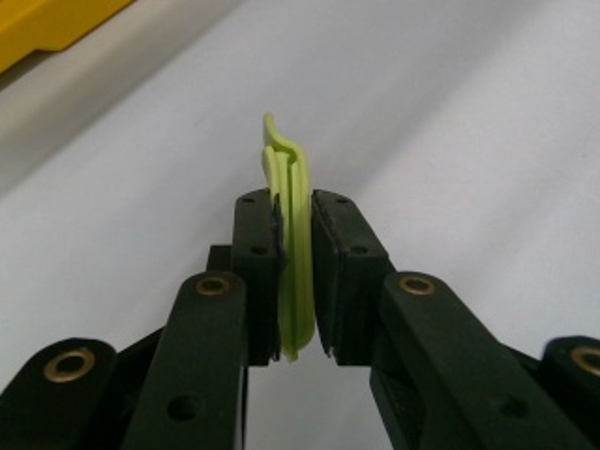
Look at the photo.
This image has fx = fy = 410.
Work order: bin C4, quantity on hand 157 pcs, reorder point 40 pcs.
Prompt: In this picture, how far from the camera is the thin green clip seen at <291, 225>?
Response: 3.7 inches

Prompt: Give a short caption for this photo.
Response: Black gripper holding a lime-green clip

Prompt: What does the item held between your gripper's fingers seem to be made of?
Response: It seems to be made of plastic.

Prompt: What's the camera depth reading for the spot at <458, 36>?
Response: 7.1 inches

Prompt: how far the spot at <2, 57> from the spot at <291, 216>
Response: 6.1 inches

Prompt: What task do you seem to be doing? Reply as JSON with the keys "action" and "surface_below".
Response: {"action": "gripping a small item between two fingers", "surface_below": "plain white or pale grey"}

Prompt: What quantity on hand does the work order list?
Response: 157 pcs

